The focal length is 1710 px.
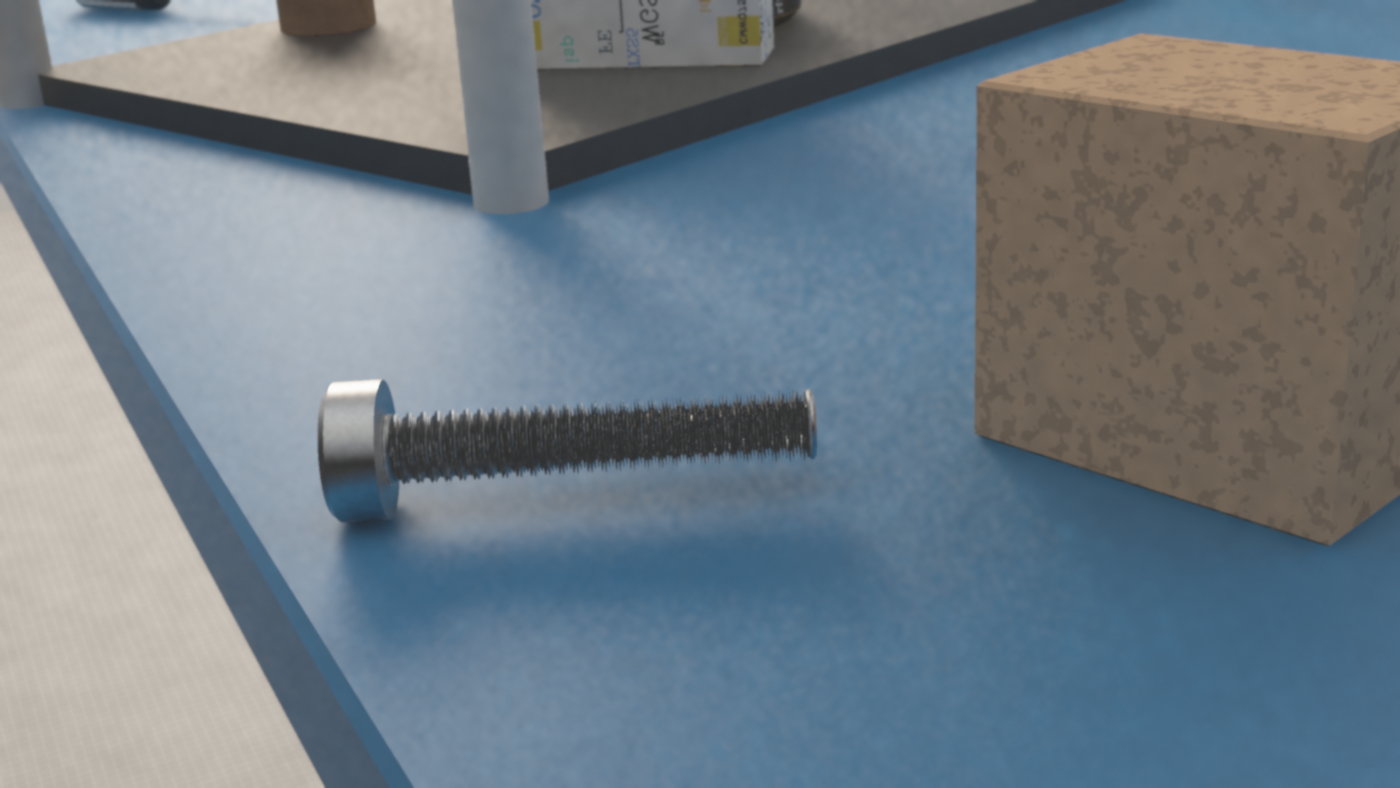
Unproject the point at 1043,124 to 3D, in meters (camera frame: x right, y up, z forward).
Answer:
(0.054, 0.042, 0.267)

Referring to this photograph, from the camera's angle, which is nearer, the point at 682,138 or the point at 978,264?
the point at 978,264

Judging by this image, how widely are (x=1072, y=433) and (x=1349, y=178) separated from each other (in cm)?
6.6

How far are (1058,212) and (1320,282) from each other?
0.044m

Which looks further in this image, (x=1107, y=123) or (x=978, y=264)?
(x=978, y=264)

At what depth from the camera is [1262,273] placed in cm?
24.8

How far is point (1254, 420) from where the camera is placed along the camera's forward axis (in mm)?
256

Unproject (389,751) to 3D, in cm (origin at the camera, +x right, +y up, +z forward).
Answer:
(-4.0, -4.6, 21.8)

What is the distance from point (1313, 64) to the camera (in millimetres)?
272

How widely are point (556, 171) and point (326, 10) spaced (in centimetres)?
21.9

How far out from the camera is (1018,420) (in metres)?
0.289

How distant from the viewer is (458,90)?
0.538 metres

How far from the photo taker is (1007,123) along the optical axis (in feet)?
0.894

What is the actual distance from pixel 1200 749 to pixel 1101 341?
0.268 feet

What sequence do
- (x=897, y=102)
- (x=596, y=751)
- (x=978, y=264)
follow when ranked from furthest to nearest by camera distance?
(x=897, y=102) → (x=978, y=264) → (x=596, y=751)

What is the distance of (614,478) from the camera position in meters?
0.290

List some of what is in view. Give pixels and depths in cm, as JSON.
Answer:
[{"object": "box", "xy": [1196, 275], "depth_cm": 25.6}]

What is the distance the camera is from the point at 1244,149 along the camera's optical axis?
0.244m
